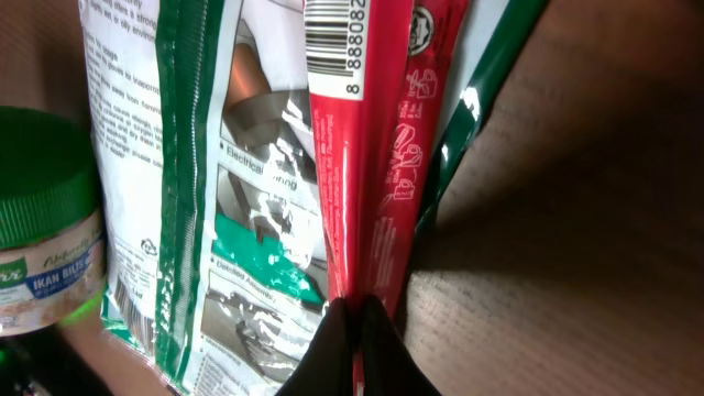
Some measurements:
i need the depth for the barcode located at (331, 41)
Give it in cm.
6.6
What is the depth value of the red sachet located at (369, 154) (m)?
0.073
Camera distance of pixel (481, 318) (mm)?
96
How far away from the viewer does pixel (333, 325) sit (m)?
0.079
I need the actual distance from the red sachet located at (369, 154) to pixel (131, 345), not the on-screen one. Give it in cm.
22.0
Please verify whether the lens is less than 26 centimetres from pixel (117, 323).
Yes
